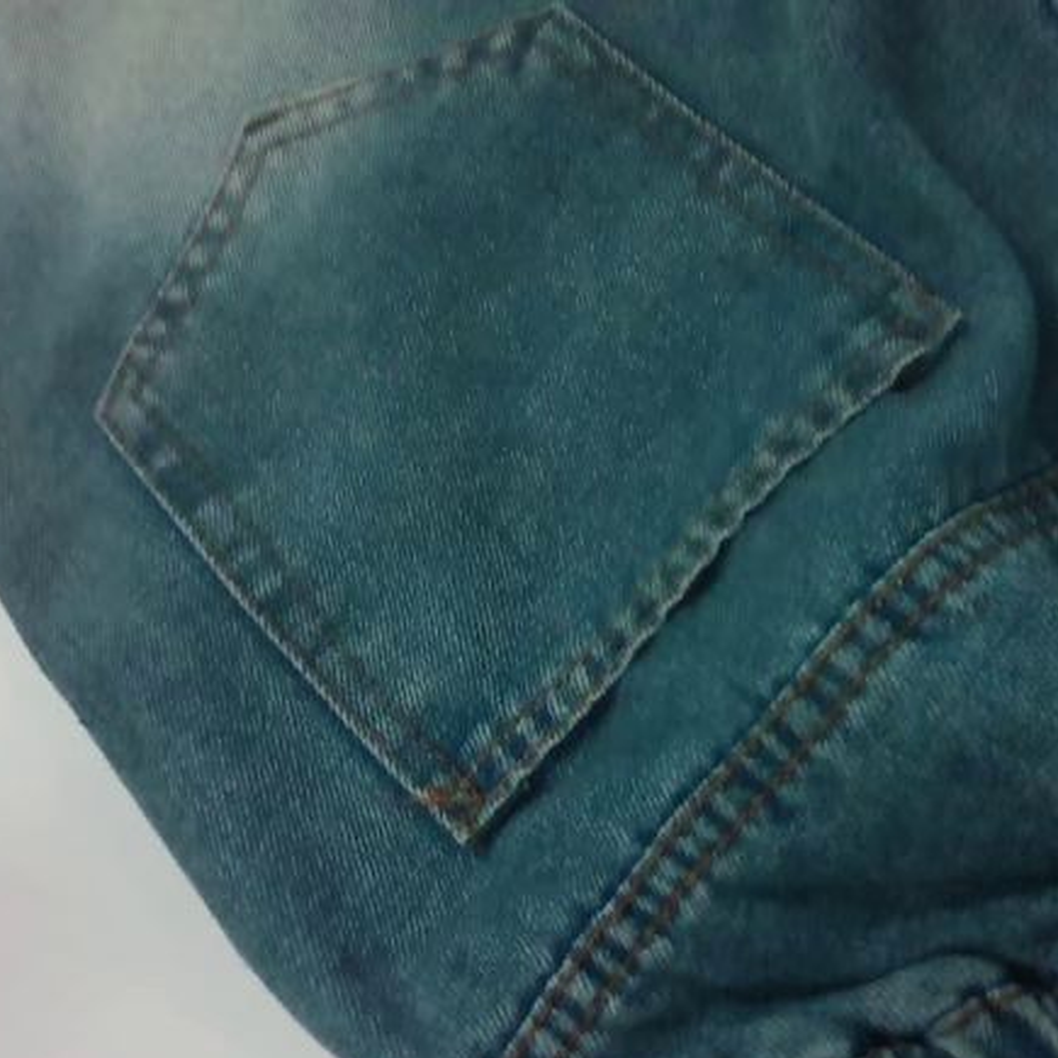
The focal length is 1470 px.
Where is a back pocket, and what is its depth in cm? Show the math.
Location: (494, 334)
Edges: (245, 606), (699, 119)
Span in pixels = √((699 - 245)² + (606 - 119)²) = 666 px
True span ≈ 12.1 cm
Depth = focal length × true span / span in pixels = 1470 × 12.1 / 666 = 26.7 cm
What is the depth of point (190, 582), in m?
0.267
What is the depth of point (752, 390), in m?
0.251
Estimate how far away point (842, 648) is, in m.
0.230
